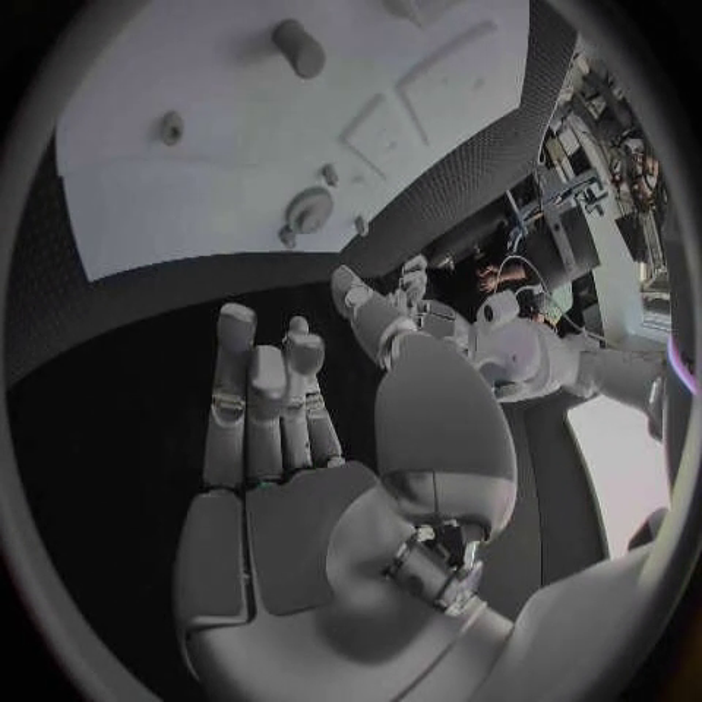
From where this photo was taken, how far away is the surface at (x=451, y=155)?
That's 8.9 in.

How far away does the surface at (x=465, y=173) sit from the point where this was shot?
11.2 in, roughly.

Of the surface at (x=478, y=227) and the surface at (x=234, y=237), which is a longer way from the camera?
The surface at (x=478, y=227), by depth.

